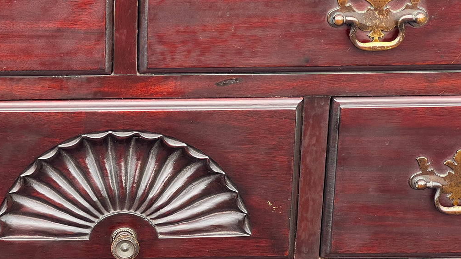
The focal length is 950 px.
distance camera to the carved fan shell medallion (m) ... 0.94
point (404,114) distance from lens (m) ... 0.92
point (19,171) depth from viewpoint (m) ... 0.93
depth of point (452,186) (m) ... 0.94
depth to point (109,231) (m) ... 0.96
